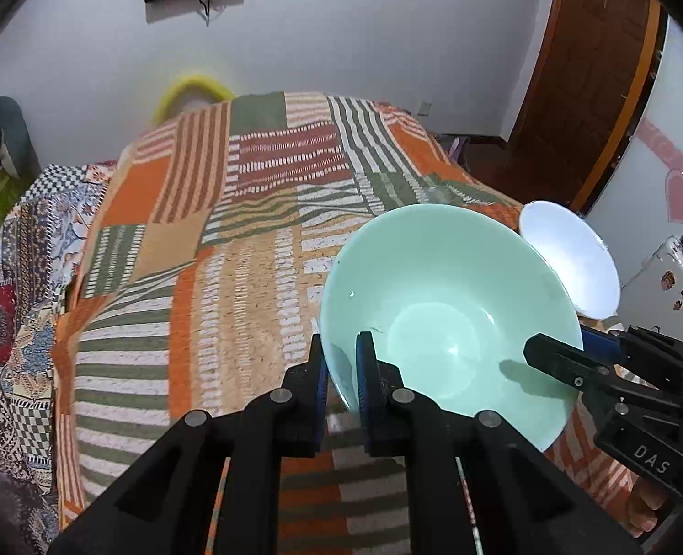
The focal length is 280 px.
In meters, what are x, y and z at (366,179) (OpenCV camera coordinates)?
(0.033, -0.130, 0.356)

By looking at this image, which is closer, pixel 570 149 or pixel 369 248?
pixel 369 248

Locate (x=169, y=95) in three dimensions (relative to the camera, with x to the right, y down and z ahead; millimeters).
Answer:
(-744, -775, 849)

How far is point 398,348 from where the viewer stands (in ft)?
0.510

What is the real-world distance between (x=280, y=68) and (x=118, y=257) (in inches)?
45.01

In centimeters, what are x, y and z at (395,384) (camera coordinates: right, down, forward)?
(1.7, 3.5, 8.5)

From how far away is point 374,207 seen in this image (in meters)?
0.311

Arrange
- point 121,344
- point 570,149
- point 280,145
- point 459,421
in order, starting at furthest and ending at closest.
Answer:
point 570,149, point 280,145, point 121,344, point 459,421

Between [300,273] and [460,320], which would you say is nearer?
[460,320]

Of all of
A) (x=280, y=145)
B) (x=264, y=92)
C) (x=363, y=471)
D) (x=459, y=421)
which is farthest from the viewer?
(x=264, y=92)

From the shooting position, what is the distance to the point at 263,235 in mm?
266

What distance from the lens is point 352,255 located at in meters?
0.135

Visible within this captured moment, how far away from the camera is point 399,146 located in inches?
17.57

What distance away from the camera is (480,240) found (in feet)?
0.529

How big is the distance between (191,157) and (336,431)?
0.497m

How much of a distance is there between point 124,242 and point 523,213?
502mm

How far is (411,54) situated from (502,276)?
1.532 m

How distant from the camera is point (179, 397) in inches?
6.67

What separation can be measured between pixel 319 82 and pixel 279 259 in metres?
1.278

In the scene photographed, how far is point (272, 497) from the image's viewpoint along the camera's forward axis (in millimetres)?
44

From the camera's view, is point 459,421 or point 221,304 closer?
point 459,421

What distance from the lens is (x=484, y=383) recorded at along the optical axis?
0.479 feet

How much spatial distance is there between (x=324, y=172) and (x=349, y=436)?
34.4 cm
